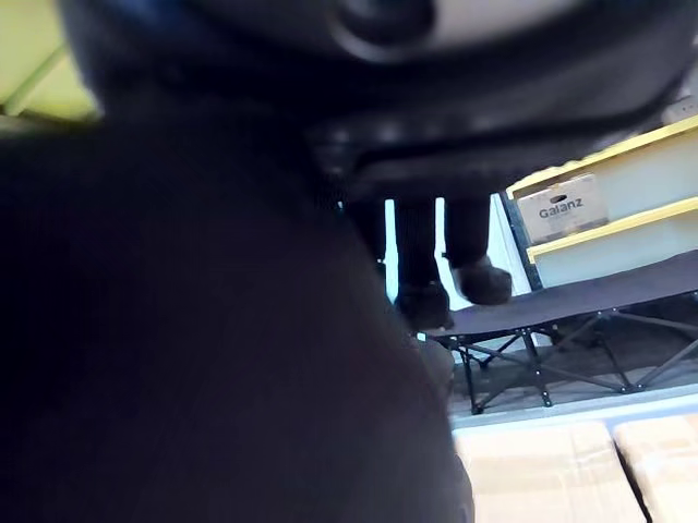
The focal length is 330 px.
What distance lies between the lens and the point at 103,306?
40 mm

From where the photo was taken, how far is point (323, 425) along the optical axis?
4.7 centimetres

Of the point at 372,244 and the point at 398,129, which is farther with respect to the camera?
the point at 372,244

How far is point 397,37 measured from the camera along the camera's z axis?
0.147 ft

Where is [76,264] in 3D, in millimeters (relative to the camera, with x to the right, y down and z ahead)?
(-35, 0, 40)

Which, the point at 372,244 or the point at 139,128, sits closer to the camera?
the point at 139,128

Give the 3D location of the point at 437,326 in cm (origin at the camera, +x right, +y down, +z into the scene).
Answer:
(2.7, 2.0, 11.2)

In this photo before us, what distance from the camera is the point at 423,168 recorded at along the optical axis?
61 millimetres

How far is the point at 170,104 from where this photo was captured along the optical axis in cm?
5.0

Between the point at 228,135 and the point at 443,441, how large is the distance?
0.065m

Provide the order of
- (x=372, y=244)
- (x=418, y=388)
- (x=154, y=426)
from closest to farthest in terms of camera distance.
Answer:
(x=154, y=426) → (x=418, y=388) → (x=372, y=244)

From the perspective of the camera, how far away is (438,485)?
0.196 ft

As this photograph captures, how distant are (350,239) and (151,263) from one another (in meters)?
0.031

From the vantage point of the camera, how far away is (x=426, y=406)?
6.0cm

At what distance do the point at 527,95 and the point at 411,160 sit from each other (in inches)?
0.78

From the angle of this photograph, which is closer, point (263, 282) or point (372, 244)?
point (263, 282)

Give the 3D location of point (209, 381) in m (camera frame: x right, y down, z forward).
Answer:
(-0.019, 0.015, 0.043)

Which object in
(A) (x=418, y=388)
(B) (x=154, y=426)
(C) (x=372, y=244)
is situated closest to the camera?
(B) (x=154, y=426)

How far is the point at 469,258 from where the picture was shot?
11.1 cm

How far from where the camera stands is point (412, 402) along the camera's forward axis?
0.190 ft

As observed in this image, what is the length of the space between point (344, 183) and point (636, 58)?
48 mm

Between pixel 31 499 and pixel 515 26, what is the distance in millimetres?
81
